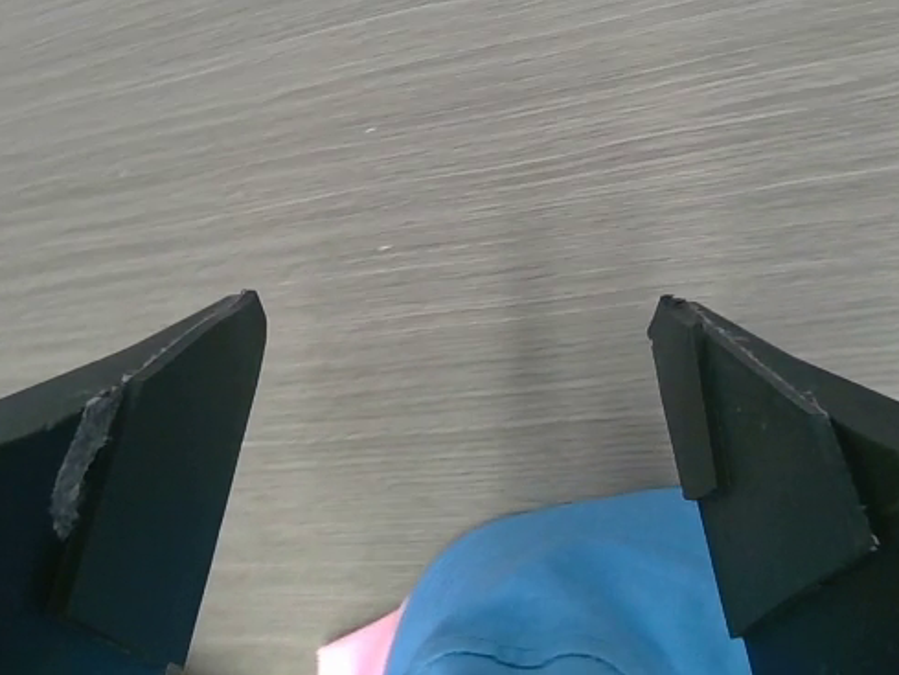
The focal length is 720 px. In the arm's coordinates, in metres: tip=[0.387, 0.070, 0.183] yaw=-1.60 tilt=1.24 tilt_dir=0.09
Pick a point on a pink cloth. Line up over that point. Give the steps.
Pink cloth: at (372, 639)
Where the gripper would land: (589, 409)
Gap right in the picture ≈ -0.089 m
Gap up in the picture ≈ -0.089 m
Picture right, in the arm's axes = (cos(yaw), sin(yaw)) = (cos(-1.60), sin(-1.60)) = (-0.029, -1.000)
Picture up, in the arm's axes = (-sin(yaw), cos(yaw)) = (1.000, -0.029)
Move = gap right × picture right + gap up × picture up = -0.089 × (-0.029, -1.000) + (-0.089) × (1.000, -0.029) = (-0.086, 0.092) m
Target = tip + move = (0.387, 0.070) + (-0.086, 0.092) = (0.301, 0.162) m
Length of the move = √((-0.086)² + 0.092²) = 0.126 m
Lined up to begin with (within 0.02 m)? 0.126 ≥ 0.02, so no
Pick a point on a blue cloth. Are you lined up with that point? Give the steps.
Blue cloth: at (585, 589)
Where the gripper would land: (589, 409)
Gap right in the picture ≈ 0.012 m
Gap up in the picture ≈ -0.057 m
Picture right, in the arm's axes = (cos(yaw), sin(yaw)) = (cos(-1.60), sin(-1.60)) = (-0.029, -1.000)
Picture up, in the arm's axes = (-sin(yaw), cos(yaw)) = (1.000, -0.029)
Move = gap right × picture right + gap up × picture up = 0.012 × (-0.029, -1.000) + (-0.057) × (1.000, -0.029) = (-0.057, -0.010) m
Target = tip + move = (0.387, 0.070) + (-0.057, -0.010) = (0.330, 0.060) m
Length of the move = √((-0.057)² + (-0.010)²) = 0.058 m
Lined up (within 0.02 m)? 0.058 ≥ 0.02, so no
